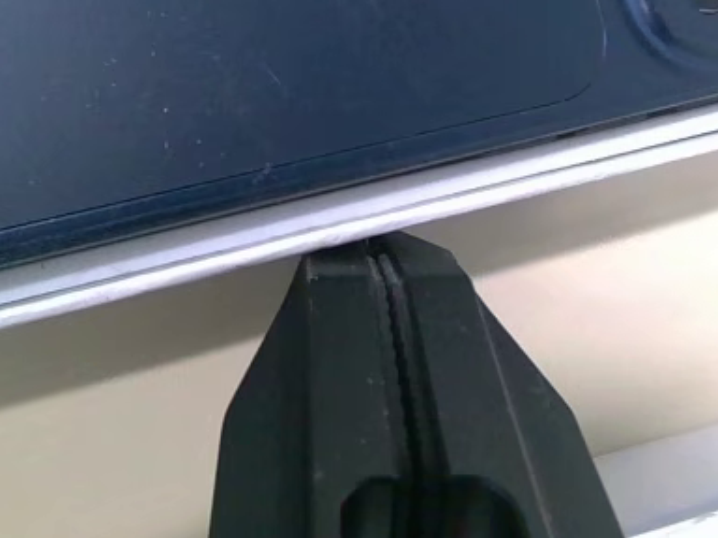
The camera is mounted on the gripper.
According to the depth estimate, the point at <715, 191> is 5.7 inches from the camera.
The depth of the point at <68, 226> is 3.2 inches.
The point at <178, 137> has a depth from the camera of 3.2 inches.
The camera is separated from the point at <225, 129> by 3.3 inches.
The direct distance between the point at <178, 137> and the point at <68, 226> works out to 0.6 inches.
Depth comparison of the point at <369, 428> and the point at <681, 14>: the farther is the point at <681, 14>.
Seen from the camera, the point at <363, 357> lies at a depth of 2.8 inches.
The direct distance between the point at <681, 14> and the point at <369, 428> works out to 3.0 inches.
